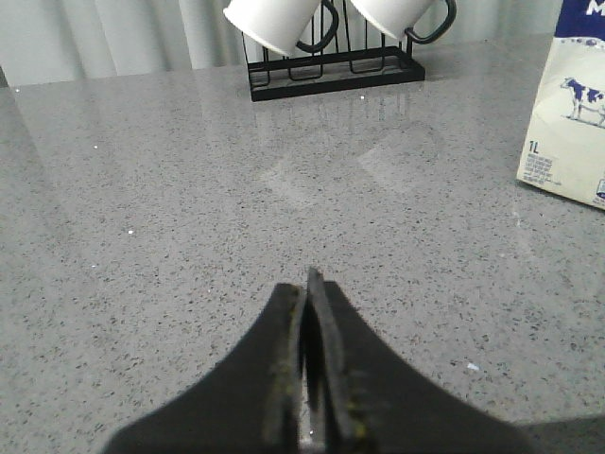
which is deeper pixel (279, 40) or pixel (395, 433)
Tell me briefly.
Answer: Pixel (279, 40) is further away.
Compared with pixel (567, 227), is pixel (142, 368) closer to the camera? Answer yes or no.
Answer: yes
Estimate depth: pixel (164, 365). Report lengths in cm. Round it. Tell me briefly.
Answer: Roughly 25 cm from the viewpoint.
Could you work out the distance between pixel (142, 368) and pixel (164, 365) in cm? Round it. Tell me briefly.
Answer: Best guess: 1 cm.
